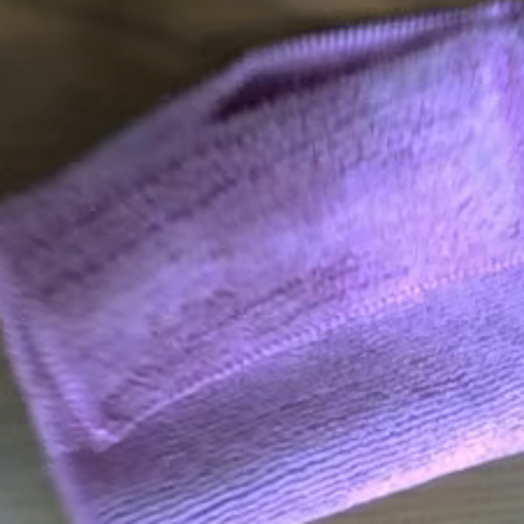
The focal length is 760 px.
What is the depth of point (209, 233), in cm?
16.8
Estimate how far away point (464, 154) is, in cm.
18.7
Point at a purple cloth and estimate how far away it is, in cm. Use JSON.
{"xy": [511, 226], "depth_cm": 20.0}
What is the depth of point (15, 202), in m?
0.169
